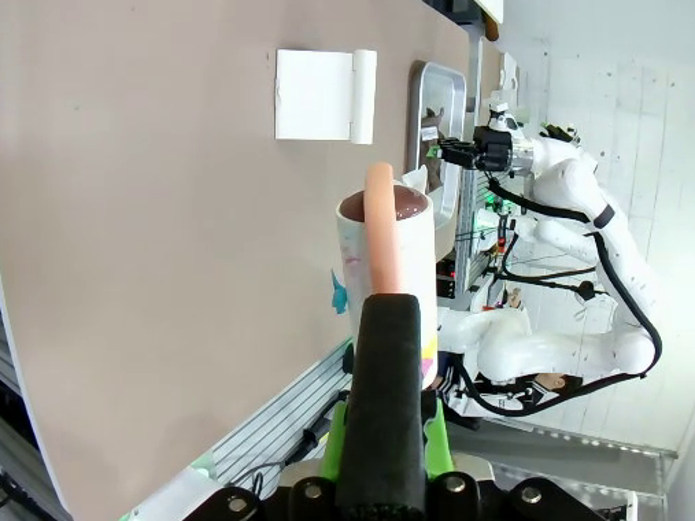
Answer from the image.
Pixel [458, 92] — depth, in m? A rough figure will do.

~1.13 metres

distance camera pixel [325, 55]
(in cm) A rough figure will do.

~53 centimetres

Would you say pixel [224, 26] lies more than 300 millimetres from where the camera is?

Yes

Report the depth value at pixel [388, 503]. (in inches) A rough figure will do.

~3 inches

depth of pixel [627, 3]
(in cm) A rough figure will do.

~292 centimetres

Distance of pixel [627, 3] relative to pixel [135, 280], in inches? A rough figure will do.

~152 inches

